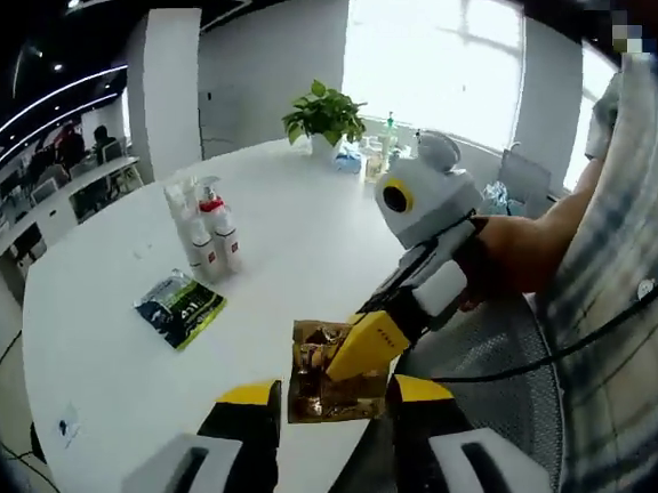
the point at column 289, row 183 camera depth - 0.801 m.
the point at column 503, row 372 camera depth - 0.141 m.
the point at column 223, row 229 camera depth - 0.361 m.
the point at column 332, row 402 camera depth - 0.117 m.
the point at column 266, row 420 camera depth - 0.066 m.
